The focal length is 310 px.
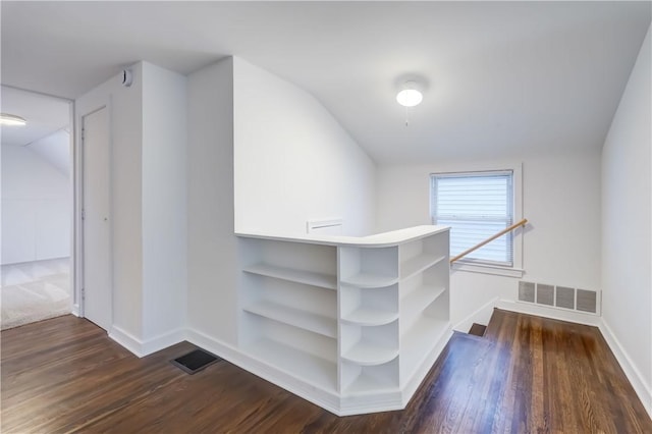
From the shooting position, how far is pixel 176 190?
2711 mm

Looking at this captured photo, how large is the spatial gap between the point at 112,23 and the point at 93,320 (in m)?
2.75

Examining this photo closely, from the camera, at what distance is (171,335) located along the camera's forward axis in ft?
8.82

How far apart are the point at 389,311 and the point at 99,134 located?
309cm

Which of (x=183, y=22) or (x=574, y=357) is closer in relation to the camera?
(x=183, y=22)

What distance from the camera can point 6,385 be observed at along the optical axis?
209cm

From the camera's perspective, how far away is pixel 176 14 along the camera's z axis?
1860mm

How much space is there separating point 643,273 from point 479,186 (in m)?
2.00

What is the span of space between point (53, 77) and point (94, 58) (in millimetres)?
684

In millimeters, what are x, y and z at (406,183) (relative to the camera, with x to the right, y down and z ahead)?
(1121, -458, 4277)

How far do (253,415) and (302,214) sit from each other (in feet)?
5.63

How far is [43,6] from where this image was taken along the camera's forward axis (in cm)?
177

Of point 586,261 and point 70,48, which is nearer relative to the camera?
point 70,48

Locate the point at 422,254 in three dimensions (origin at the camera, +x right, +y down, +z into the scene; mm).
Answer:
(870, 336, 2791)

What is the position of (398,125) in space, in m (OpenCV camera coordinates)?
(0.81, -1.02, 3.45)

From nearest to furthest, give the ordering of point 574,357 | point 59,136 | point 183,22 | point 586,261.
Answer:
1. point 183,22
2. point 574,357
3. point 586,261
4. point 59,136

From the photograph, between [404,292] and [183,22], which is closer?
[183,22]

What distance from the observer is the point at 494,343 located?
2734 mm

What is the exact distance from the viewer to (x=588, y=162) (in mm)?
3189

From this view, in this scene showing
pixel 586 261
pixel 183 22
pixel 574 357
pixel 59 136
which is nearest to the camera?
pixel 183 22

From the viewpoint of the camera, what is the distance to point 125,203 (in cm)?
264

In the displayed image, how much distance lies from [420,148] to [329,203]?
136 centimetres

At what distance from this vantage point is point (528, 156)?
3.45 meters
